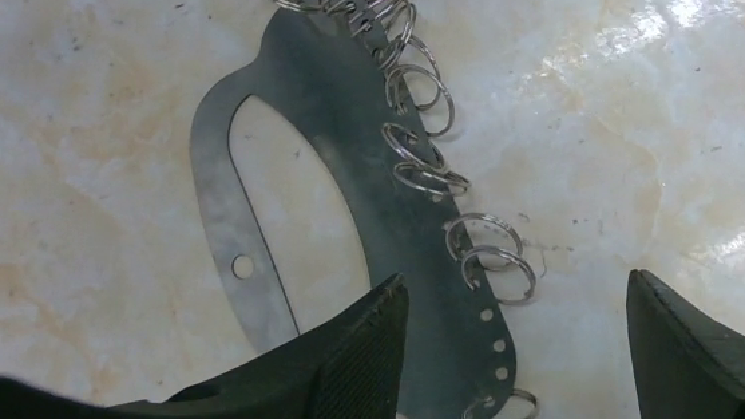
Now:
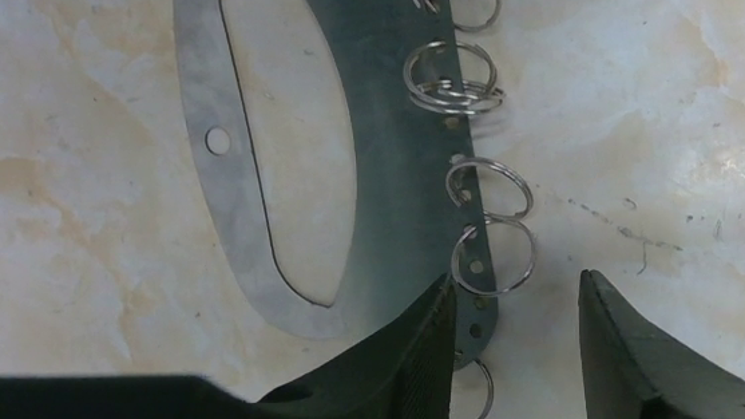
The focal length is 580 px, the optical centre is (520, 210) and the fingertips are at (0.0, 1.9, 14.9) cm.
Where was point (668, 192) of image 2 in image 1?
[553, 202]
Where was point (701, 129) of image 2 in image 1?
[570, 146]
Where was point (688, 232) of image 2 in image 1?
[576, 233]
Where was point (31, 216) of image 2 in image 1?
[10, 314]
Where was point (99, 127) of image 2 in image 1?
[74, 225]
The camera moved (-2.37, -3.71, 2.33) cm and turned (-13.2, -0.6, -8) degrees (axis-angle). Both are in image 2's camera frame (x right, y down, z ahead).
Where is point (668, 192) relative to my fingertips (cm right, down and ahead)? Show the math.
In image 1: (553, 202)
Lens distortion: small
With the camera's turn undone = (553, 202) rotated by (13.2, 0.6, 8) degrees = (571, 71)
Parallax in y = 71 − 192 = -121 px
Pixels from centre = 71 − 210 = -139 px
Depth = (focal length × move down − pixels from centre × move ahead) / parallax = (580 × (-3.71) − (-139) × 2.33) / (-121) = (-2151.8 − (-323.87)) / (-121) = -1827.93 / (-121) = 15.1 cm
Right of the camera = (x − centre x) × depth / focal length = (668 − 520) × 15.1 / 580 = 3.9 cm
Down from the camera = (y − centre y) × depth / focal length = (192 − 210) × 15.1 / 580 = -0.5 cm
Offset = (right, down, depth) − fingertips = (3.9, -0.5, 15.1) − (0.0, 1.9, 14.9) = (3.9, -2.4, 0.2) cm
Between the fingers? no
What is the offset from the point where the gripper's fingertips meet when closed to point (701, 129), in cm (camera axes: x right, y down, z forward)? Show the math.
In image 1: (570, 146)
Lens distortion: small
With the camera's turn undone = (570, 146) rotated by (13.2, 0.6, 8) degrees = (598, 14)
Parallax in y = 14 − 129 = -115 px
Pixels from centre = 14 − 210 = -196 px
Depth = (focal length × move down − pixels from centre × move ahead) / parallax = (580 × (-3.71) − (-196) × 2.33) / (-115) = (-2151.8 − (-456.68)) / (-115) = -1695.12 / (-115) = 14.7 cm
Right of the camera = (x − centre x) × depth / focal length = (701 − 520) × 14.7 / 580 = 4.6 cm
Down from the camera = (y − centre y) × depth / focal length = (129 − 210) × 14.7 / 580 = -2.1 cm
Offset = (right, down, depth) − fingertips = (4.6, -2.1, 14.7) − (0.0, 1.9, 14.9) = (4.6, -4.0, -0.2) cm
Between the fingers? no
